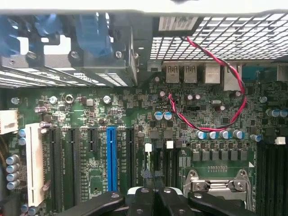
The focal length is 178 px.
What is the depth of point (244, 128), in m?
0.192
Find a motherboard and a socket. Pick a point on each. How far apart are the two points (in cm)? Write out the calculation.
Motherboard: pixel (135, 112), depth ≈ 19.1 cm
Socket: pixel (220, 187), depth ≈ 19.0 cm
Offset across the image ≈ 12.3 cm
Depth offset = 19.1 - 19.0 = 0.1 cm
Distance = sqrt(offset across the image^2 + depth offset^2) = sqrt(12.3^2 + 0.1^2) = 12.3 cm
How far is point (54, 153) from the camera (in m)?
0.187
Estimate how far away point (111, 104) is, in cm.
19.1
